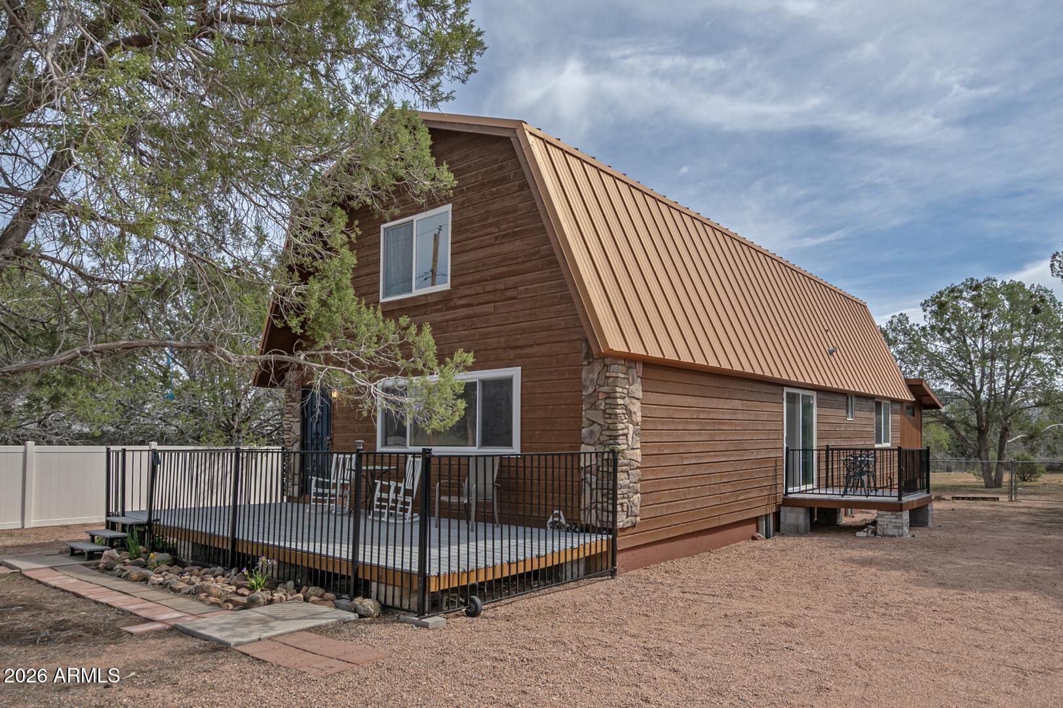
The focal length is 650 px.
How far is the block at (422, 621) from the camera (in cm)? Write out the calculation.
Opposite edges: (399, 620), (446, 621)
Physical size ≈ 42.2 cm
Size in pixels = √((446 − 399)² + (621 − 620)²) = 47 px
Distance from the camera = focal length × physical size ÷ size in pixels = 650 × 42.2 ÷ 47 = 583.6 cm
